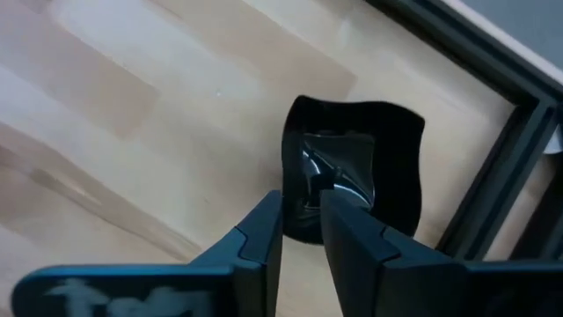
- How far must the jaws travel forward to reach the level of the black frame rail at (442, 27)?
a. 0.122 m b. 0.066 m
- a
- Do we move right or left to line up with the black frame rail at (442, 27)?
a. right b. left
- a
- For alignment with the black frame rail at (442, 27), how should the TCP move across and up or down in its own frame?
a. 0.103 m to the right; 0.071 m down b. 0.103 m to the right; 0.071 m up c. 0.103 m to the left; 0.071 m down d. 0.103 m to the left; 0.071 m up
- b
